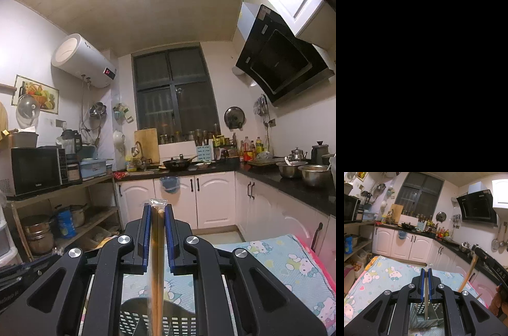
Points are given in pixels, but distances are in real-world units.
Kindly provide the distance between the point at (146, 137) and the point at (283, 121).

5.5 feet

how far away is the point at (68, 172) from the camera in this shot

3.3 feet

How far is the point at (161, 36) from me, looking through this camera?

5.9 feet

